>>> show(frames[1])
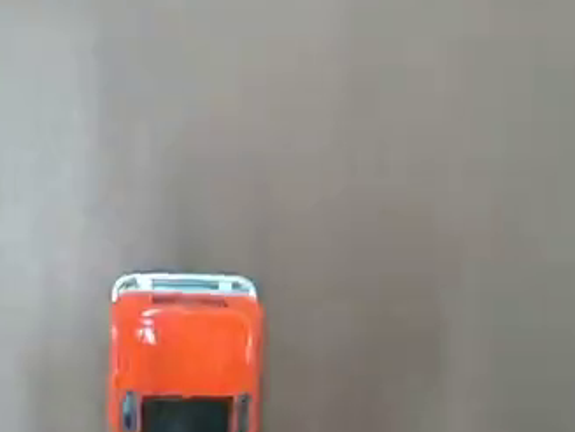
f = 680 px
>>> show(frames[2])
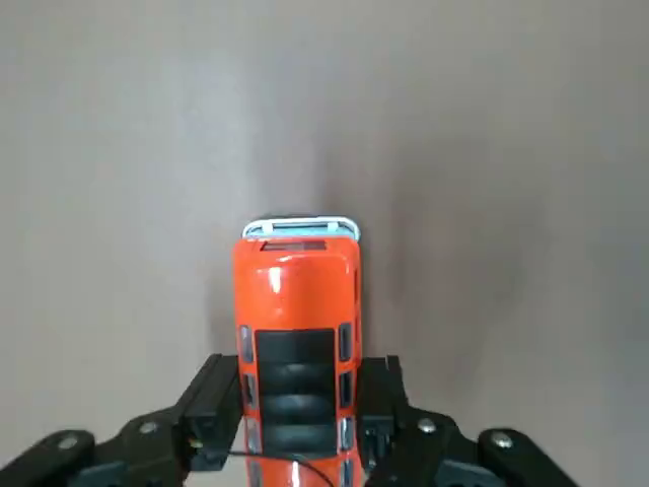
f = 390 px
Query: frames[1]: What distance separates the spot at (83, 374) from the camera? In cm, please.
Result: approximately 23.8 centimetres
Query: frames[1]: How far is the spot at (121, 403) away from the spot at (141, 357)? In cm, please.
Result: approximately 1.5 centimetres
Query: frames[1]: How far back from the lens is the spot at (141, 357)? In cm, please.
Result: approximately 19.3 centimetres
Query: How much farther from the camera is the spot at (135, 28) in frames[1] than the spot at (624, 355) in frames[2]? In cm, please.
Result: 6.2 centimetres
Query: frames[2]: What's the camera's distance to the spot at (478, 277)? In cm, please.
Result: approximately 18.0 centimetres
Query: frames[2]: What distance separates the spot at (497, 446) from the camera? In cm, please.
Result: approximately 9.0 centimetres
